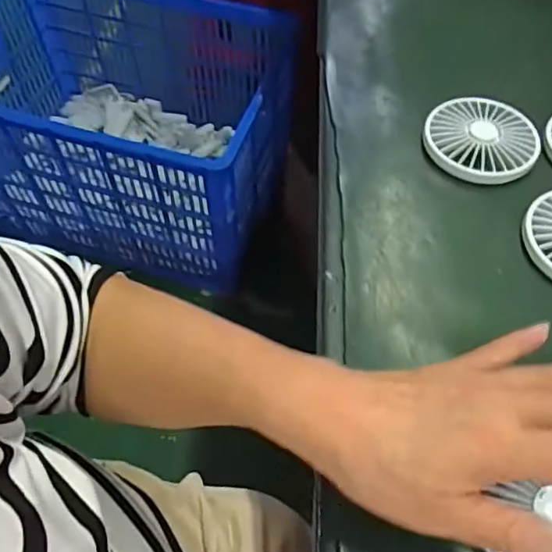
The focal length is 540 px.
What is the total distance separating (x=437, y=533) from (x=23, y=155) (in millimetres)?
984

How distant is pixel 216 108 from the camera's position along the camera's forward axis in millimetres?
1383

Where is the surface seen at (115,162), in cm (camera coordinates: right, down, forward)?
(-27.7, -19.8, 96.2)

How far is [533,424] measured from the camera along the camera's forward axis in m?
0.229

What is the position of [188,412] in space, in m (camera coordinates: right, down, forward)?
(-0.048, 0.076, 0.303)

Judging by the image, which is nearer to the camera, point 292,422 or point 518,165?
point 292,422

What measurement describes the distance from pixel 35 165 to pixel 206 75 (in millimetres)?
488

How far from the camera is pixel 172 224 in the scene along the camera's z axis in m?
1.055

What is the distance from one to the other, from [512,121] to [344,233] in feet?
0.562

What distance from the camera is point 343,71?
483 mm

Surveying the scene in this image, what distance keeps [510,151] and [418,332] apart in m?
0.175

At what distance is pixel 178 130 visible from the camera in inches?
51.02

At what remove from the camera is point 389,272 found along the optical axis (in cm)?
36.3

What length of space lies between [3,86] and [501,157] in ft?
3.697

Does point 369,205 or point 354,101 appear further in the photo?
point 354,101

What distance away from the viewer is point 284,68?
108.4 centimetres

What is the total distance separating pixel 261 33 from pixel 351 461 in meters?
1.122

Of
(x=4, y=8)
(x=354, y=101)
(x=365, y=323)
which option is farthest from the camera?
(x=4, y=8)

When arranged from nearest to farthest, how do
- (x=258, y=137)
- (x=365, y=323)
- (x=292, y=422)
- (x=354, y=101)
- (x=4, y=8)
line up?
(x=292, y=422) → (x=365, y=323) → (x=354, y=101) → (x=258, y=137) → (x=4, y=8)

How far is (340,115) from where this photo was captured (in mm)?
450

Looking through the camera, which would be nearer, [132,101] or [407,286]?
[407,286]

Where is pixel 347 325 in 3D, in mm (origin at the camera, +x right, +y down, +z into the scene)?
(45, 31, 336)

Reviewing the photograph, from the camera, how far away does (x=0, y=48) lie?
1170mm
